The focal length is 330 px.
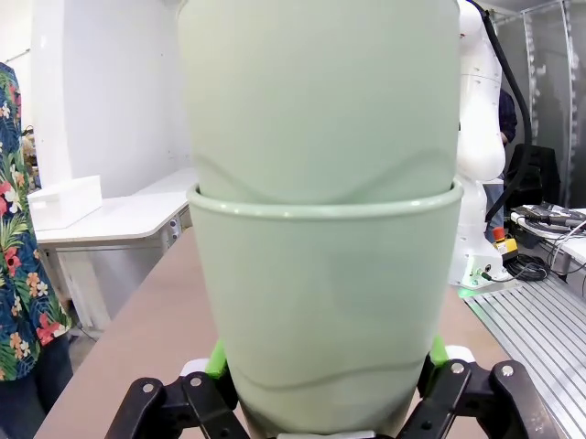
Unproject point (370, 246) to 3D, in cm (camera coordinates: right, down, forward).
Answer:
(1.6, 0.4, 6.8)

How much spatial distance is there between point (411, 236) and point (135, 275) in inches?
105.01

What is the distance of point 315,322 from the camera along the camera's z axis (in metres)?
0.075

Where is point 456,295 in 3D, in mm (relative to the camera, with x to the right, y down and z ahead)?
(286, 124, 531)

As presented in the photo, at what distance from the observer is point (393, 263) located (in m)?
0.071

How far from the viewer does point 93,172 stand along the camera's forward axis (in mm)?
1815

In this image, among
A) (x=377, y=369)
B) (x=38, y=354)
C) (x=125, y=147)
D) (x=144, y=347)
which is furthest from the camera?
(x=125, y=147)

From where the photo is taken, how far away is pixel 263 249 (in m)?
0.070

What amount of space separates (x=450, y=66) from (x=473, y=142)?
2.401ft

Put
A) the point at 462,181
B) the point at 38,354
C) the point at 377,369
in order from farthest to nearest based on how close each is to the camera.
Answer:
the point at 462,181
the point at 38,354
the point at 377,369

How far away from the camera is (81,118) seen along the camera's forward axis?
5.352ft

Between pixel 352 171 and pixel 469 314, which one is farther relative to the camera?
pixel 469 314

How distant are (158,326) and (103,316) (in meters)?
1.798

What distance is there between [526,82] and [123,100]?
151.34 inches

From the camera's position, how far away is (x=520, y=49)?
2623mm

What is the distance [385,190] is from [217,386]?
81 millimetres

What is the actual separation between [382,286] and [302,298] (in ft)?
0.060

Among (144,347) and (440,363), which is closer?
(440,363)

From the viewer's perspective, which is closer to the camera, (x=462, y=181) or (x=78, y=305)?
(x=462, y=181)

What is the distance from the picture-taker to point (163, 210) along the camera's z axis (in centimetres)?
121.8

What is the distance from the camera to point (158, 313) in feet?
1.733

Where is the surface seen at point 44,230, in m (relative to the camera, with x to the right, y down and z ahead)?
(-1.018, 0.020, 1.079)

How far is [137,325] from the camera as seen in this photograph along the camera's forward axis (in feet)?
1.620
